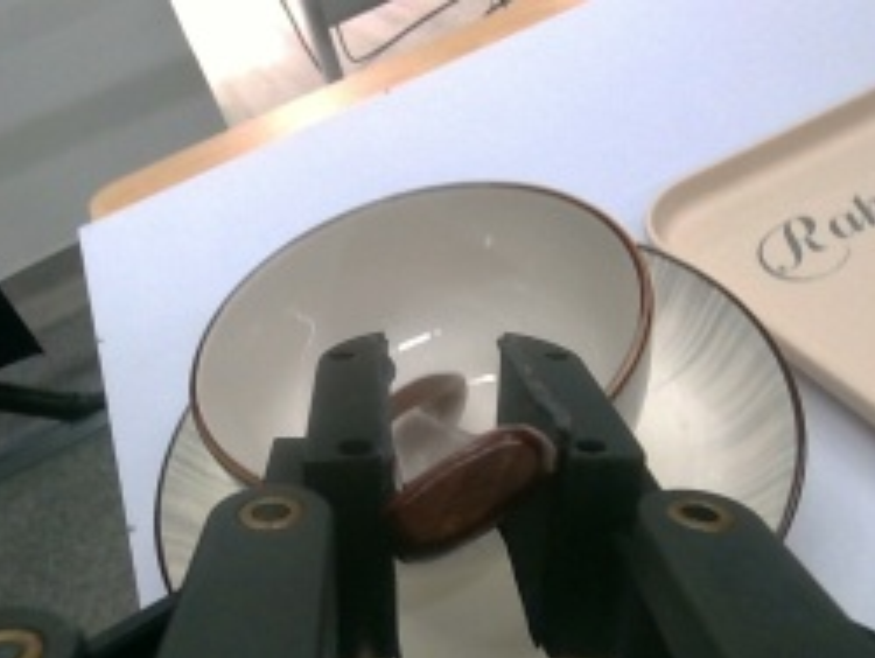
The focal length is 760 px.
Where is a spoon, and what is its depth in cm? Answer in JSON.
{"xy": [467, 488], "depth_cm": 8.8}
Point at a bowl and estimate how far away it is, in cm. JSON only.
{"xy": [474, 264], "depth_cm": 22.5}
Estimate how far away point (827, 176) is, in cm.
29.0
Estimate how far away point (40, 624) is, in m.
0.063
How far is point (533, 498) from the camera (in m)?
0.092
